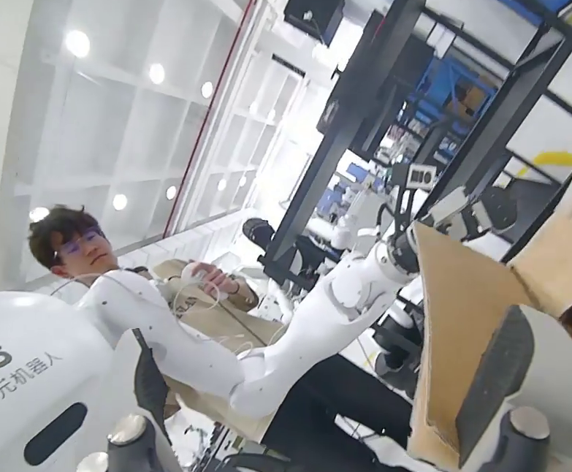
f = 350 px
Where along the depth axis is point column 356, row 107, counting from the camera? [cm] Round it. Leave out the unit.
Answer: 89
Tell me whether point column 445, row 218 is closer to the camera than point column 561, row 431. Return a boolean.
Answer: False
What distance separates point column 56, row 333 from the camera? [cm] Round it. Leave out the unit.
Answer: 37
Along the viewing direction, how far away is point column 147, row 310? [cm] Round it. Leave out the unit.
Answer: 54
When you look at this picture and think about how far things are from the camera, which would you say is nearer, point column 83, row 343 or point column 512, row 359?
Answer: point column 512, row 359
Now find how far point column 512, row 359 is from point column 356, row 107. [cm] Round it. Leave out the unit.
Answer: 89
